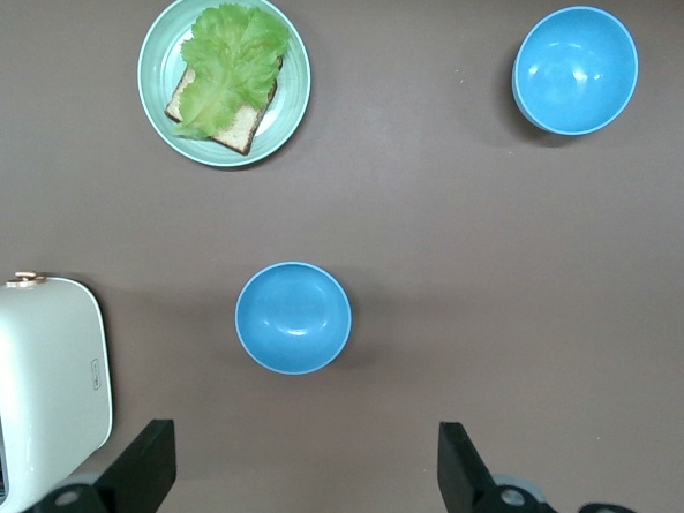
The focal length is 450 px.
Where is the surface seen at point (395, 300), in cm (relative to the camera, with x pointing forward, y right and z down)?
(56.7, 6.7, 5.6)

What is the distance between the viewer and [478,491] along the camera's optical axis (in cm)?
11.2

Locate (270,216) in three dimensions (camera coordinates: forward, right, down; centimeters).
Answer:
(55.3, -8.8, -5.0)

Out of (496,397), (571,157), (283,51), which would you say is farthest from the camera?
(496,397)

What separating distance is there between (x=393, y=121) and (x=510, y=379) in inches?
14.24

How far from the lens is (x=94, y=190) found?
1.797 ft

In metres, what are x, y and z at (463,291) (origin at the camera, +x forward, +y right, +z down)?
(0.566, 0.153, 0.044)

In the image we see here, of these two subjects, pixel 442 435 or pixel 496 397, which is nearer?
pixel 442 435

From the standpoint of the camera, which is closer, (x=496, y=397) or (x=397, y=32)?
(x=397, y=32)

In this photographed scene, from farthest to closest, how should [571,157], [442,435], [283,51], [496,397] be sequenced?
[496,397] → [571,157] → [283,51] → [442,435]

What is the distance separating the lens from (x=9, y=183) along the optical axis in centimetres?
54.6

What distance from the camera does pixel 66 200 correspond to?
21.61 inches

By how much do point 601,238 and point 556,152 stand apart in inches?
4.80

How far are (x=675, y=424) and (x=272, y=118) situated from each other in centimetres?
65.5

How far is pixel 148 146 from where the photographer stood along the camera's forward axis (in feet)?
1.778

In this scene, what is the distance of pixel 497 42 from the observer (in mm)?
531

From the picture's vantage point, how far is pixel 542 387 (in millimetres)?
582

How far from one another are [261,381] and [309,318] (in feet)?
0.351

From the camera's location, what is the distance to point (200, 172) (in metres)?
0.547

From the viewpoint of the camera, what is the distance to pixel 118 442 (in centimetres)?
58.7

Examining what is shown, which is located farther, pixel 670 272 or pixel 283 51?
pixel 670 272

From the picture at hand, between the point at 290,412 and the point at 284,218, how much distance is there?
0.254m

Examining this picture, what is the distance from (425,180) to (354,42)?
0.602 ft
